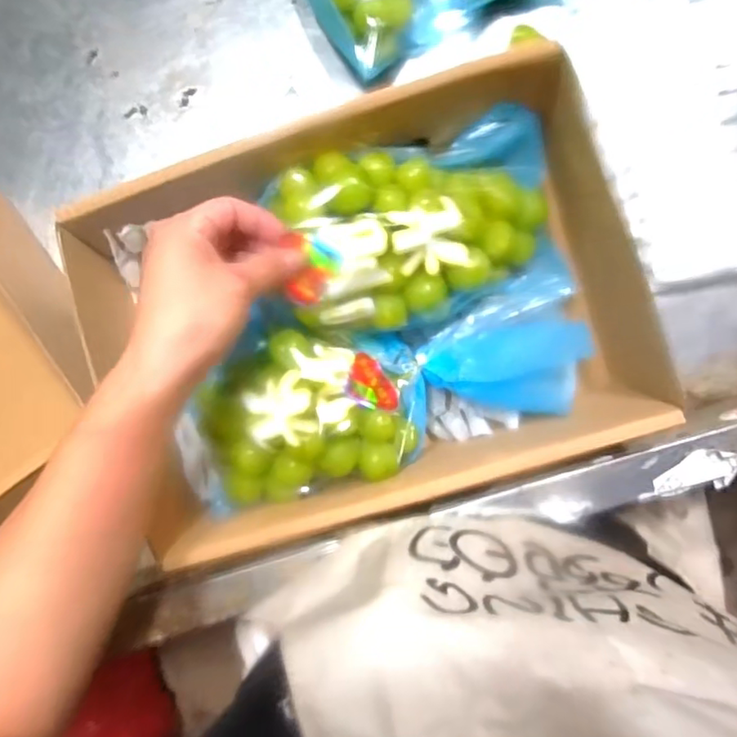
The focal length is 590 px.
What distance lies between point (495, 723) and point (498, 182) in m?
0.33

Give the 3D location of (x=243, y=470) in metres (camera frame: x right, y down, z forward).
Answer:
(-0.084, 0.068, 0.393)

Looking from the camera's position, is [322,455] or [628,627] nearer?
[628,627]

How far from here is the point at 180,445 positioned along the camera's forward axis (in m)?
0.45

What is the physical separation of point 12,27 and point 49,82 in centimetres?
5.7

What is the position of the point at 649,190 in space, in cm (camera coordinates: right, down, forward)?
(22.2, -14.1, 46.5)

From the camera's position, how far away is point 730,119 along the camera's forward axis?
0.44m

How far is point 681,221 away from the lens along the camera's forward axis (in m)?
0.46

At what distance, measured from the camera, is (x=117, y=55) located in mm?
497

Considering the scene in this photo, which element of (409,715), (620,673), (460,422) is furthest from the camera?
(460,422)

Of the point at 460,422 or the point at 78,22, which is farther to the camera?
the point at 78,22

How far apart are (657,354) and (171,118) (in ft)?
1.37

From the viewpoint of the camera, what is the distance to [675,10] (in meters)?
0.43

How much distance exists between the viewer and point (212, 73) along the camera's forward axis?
49.4cm

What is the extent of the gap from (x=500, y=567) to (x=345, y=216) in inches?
8.72

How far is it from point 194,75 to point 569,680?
0.51 m

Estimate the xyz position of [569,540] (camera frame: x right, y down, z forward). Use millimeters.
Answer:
(112, 95, 326)

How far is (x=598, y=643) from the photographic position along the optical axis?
8.26 inches

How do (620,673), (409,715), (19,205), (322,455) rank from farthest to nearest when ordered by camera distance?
(19,205) > (322,455) > (620,673) > (409,715)

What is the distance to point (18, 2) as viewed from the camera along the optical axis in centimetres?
49.3

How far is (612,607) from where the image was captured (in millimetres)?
233

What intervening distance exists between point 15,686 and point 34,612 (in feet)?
0.10

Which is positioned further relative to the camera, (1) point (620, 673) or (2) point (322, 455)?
(2) point (322, 455)
